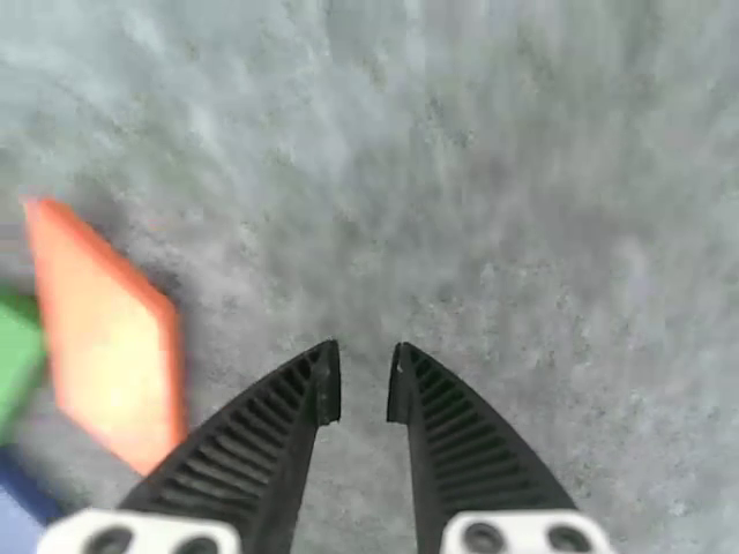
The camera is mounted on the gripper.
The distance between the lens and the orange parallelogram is 11 centimeters.
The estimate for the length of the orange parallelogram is 6 centimeters.
